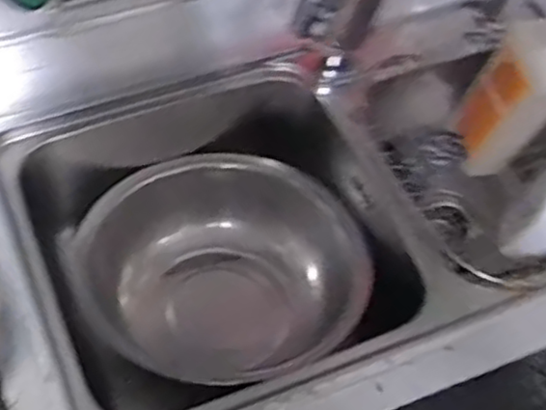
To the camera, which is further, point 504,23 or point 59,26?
point 504,23

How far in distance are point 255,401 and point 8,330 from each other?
250mm

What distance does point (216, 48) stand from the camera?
100.5cm

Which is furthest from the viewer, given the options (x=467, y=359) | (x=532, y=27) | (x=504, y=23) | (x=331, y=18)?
(x=504, y=23)

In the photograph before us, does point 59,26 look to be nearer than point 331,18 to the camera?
No

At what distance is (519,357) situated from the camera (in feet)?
2.33

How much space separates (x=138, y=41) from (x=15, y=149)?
0.30m

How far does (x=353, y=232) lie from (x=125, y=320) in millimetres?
291

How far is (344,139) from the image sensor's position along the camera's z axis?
85.7 cm

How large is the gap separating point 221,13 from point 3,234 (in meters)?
0.46

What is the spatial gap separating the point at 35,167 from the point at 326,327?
1.369 feet

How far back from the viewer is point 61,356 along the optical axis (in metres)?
0.64

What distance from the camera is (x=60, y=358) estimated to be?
0.64 metres

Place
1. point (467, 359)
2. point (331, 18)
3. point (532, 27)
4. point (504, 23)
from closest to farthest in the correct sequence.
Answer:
point (331, 18) → point (467, 359) → point (532, 27) → point (504, 23)

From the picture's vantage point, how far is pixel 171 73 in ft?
3.35

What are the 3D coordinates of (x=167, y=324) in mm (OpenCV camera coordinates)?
(-131, 148, 839)

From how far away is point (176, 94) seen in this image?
0.82m

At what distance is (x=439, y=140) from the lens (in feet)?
2.92

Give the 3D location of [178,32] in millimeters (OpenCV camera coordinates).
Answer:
(-135, -243, 992)

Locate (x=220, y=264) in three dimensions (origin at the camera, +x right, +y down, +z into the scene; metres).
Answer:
(-0.072, 0.082, 0.934)

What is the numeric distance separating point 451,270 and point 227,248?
0.940 feet

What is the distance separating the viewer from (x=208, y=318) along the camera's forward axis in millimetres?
951
